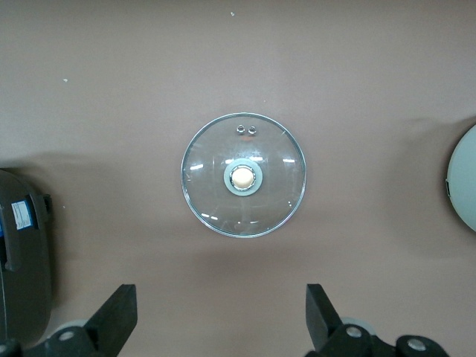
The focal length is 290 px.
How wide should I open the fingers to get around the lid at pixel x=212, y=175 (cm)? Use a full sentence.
The real width of the lid at pixel x=212, y=175 is roughly 24.0 centimetres.
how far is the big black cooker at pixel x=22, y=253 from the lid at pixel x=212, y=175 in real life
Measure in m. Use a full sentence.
The direct distance between the lid at pixel x=212, y=175 and the big black cooker at pixel x=22, y=253 works out to 0.337 metres.
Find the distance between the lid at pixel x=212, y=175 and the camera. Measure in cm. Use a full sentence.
The range from the camera to the lid at pixel x=212, y=175 is 55.2 centimetres.
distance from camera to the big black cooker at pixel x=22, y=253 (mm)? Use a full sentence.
Along the camera's viewing axis, the big black cooker at pixel x=22, y=253 is 461 millimetres out.
